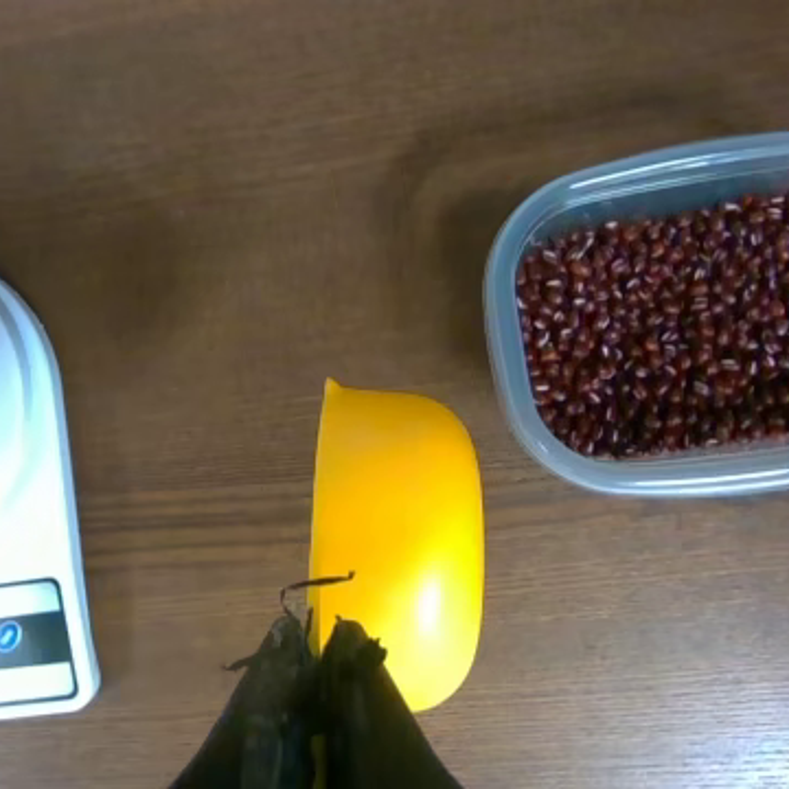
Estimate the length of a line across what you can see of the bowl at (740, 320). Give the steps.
True size ≈ 12.2 cm
Edges: (711, 141), (769, 489)
Apparent size = sqrt((769 - 711)^2 + (489 - 141)^2) = 353 px
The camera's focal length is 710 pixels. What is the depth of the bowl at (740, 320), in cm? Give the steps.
Distance = focal length * true size / apparent size = 710 * 12.2 / 353 = 24.5 cm
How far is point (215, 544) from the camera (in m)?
0.333
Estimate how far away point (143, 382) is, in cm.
34.5
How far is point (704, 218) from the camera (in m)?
0.276
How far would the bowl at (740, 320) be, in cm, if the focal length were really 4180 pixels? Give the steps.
Distance = focal length * true size / apparent size = 4180 * 12.2 / 353 = 144.5 cm
